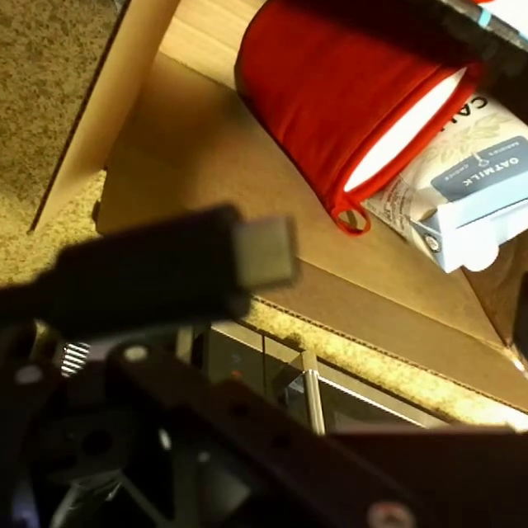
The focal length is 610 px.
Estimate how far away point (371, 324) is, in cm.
37.9
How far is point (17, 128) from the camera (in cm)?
59.4
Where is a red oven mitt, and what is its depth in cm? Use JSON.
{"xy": [356, 75], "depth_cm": 43.5}
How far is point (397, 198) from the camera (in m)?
0.45
